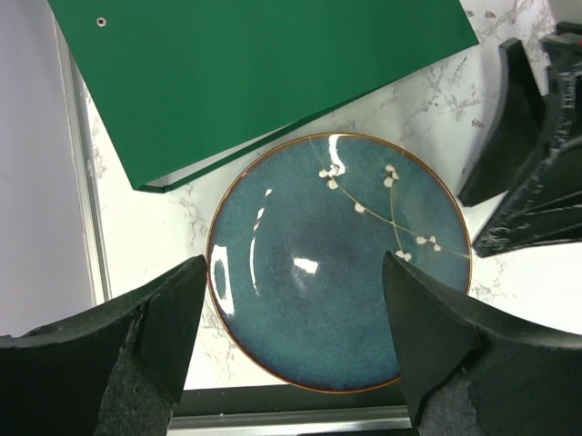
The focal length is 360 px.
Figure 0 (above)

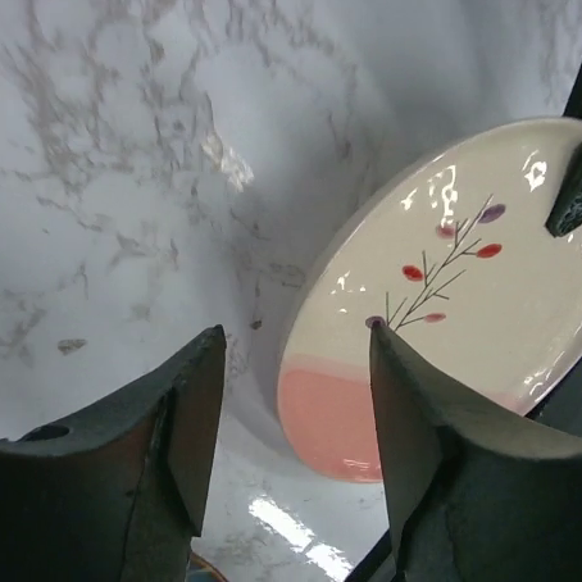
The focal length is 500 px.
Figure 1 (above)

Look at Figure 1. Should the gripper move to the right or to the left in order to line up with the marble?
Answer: Left
